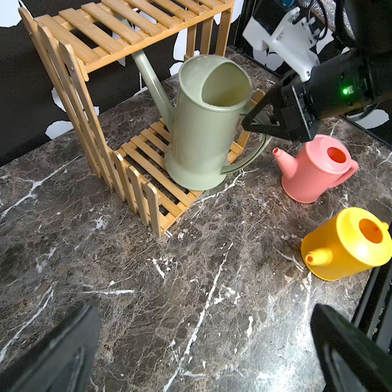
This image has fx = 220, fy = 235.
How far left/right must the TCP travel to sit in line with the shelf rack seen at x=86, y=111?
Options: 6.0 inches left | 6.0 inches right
6.0 inches left
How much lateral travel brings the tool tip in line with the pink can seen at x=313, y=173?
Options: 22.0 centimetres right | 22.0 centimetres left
22.0 centimetres right
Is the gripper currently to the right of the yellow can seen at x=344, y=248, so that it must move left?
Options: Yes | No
No
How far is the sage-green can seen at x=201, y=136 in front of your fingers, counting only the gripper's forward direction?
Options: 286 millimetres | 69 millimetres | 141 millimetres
286 millimetres
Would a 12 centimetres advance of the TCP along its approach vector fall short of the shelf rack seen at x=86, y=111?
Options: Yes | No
Yes
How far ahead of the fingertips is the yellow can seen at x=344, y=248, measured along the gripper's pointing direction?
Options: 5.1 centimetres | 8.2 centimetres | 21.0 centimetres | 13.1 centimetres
21.0 centimetres
